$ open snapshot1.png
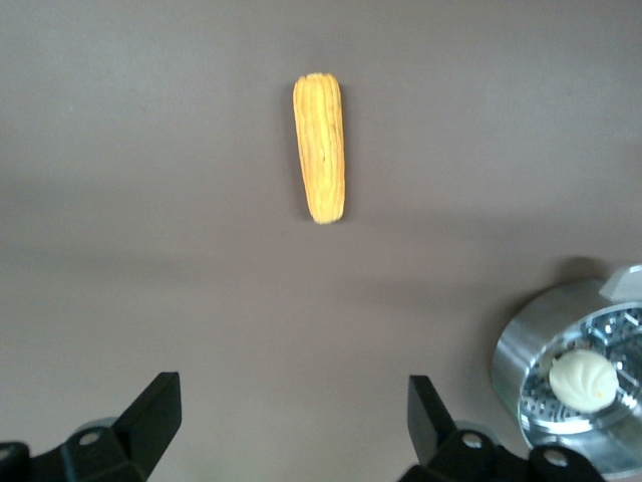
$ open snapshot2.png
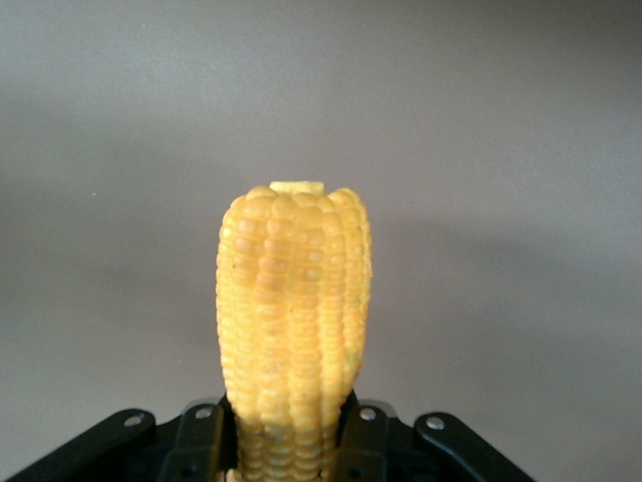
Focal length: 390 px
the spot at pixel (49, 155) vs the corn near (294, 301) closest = corn near (294, 301)
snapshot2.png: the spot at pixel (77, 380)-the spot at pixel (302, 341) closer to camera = spot at pixel (302, 341)
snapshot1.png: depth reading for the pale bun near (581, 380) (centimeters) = 48.8
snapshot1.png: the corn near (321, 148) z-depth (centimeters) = 40.5
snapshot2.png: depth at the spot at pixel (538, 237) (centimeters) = 30.8
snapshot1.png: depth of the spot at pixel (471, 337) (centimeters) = 51.8
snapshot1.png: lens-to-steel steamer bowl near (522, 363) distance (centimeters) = 45.6
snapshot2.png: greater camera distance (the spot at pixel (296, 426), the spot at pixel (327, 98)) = spot at pixel (327, 98)
